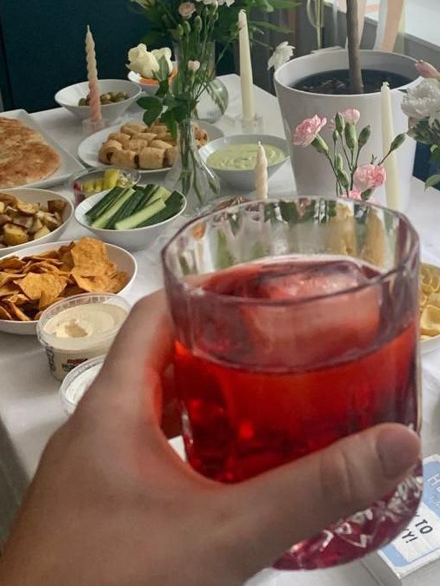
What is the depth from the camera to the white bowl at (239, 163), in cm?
162.0
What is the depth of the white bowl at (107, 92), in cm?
197.1
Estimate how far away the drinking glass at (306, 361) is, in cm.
52.1
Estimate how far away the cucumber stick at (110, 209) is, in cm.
143.5
